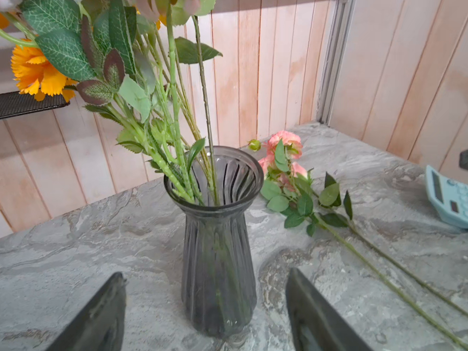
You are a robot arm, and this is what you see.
Suppose the image is rotated 180 degrees. Which of the vase seen at <226, 292> or the orange bloom seen at <40, 80> would end up nearer the top edge?
Answer:
the vase
Does moving the orange bloom seen at <40, 80> a short way to the right in the image take it farther from the vase seen at <226, 292>?
Answer:
no
If the gripper pushed the orange bloom seen at <40, 80> sideways away from itself, which way would the orange bloom seen at <40, 80> slide, right or left, from the camera's view?
Answer:
left
